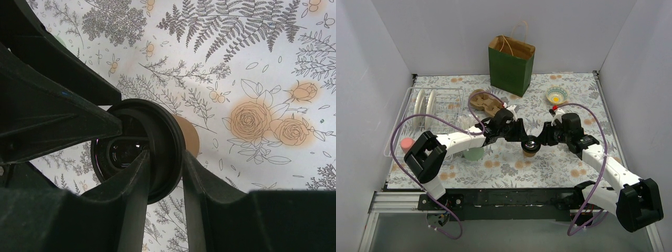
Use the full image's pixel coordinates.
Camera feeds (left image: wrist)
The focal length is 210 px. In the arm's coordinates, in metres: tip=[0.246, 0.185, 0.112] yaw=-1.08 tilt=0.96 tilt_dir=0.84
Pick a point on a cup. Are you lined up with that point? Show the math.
Cup: pixel (190, 137)
Going straight down, the gripper lands at: (166, 154)
Gap right in the image ≈ -0.015 m (measured in the arm's xy plane; from this camera angle, the point appears right of the landing spot)
Gap up in the image ≈ 0.008 m
Image right, in the arm's axes = (cos(yaw), sin(yaw)) = (cos(-1.08), sin(-1.08)) = (0.471, -0.882)
Image up, in the arm's axes = (-sin(yaw), cos(yaw)) = (0.882, 0.471)
Move = gap right × image right + gap up × image up = -0.015 × (0.471, -0.882) + 0.008 × (0.882, 0.471) = (0.000, 0.017) m
New position = tip + move = (0.246, 0.185) + (0.000, 0.017) = (0.246, 0.202) m
Distance to move = √(0.000² + 0.017²) = 0.017 m
Lined up (within 0.02 m)? 0.017 < 0.02, so yes
